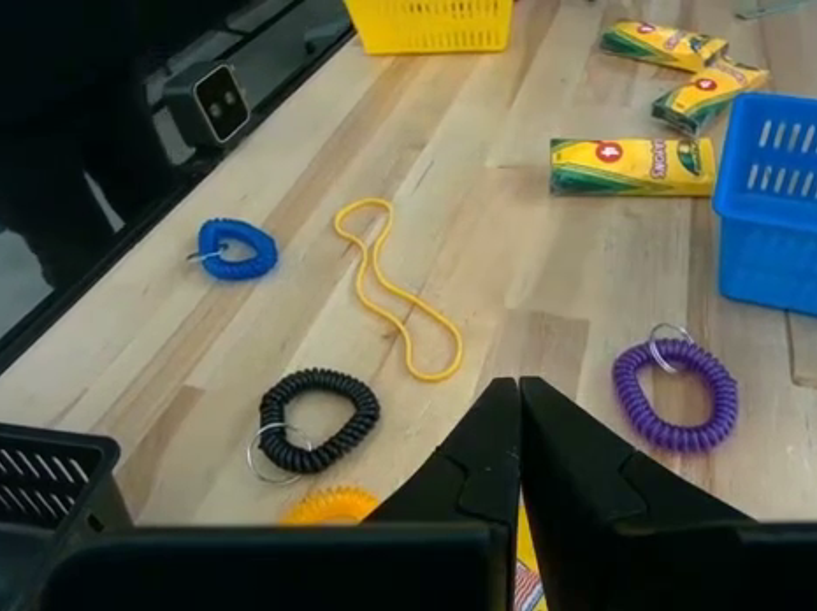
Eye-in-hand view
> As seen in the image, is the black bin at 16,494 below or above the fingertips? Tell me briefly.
The black bin at 16,494 appears below the fingertips in the image.
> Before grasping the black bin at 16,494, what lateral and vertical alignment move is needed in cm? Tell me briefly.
You'd go 18.3 centimetres to the left and 8.4 centimetres down.
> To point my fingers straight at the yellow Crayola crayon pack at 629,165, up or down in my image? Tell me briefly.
I'd say up.
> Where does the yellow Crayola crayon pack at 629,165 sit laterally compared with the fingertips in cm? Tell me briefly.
7.9 centimetres to the right, more or less.
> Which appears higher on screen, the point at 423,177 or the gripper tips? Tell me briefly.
In the image, the point at 423,177 appears higher than the gripper tips.
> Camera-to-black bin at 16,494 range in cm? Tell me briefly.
Approximately 21.1 centimetres.
